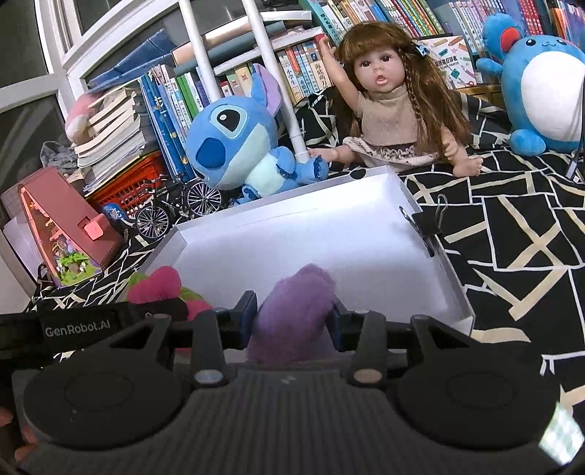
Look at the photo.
1. Is pixel column 120, row 36 nearer the camera than pixel column 506, row 329 is? True or false?
False
2. How far is pixel column 120, row 36 away from pixel column 314, row 37? (in cm) Number only.
57.8
3. How far away does pixel column 215, row 242 sit from the point where this was shot? (in cm) Number only.
34.4
4. Along the viewing direction, how far away is pixel column 294, row 351? (in cm) Number only.
11.1
5. How much distance separates the camera from pixel column 112, row 294? (in cm) Number only.
32.9
6. Along the viewing direction, how far away is pixel column 314, row 37? (in cm) Number only.
36.4
7. What distance separates pixel column 361, row 216 from pixel column 506, row 329? (in cm) Number only.
18.6
